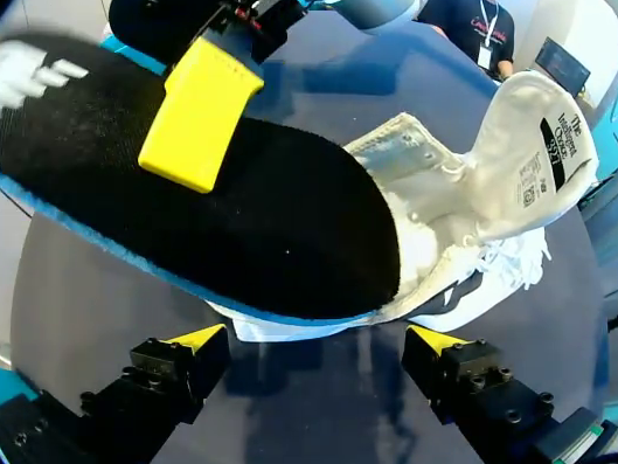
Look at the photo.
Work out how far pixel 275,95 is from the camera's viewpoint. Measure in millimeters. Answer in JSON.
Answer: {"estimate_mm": 307}
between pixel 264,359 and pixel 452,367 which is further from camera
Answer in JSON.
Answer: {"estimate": "pixel 264,359"}
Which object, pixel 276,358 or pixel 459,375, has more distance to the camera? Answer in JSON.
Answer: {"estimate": "pixel 276,358"}
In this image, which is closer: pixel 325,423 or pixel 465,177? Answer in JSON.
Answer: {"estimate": "pixel 465,177"}
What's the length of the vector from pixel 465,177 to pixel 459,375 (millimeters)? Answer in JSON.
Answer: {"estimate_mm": 103}
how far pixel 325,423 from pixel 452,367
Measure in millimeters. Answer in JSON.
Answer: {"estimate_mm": 123}
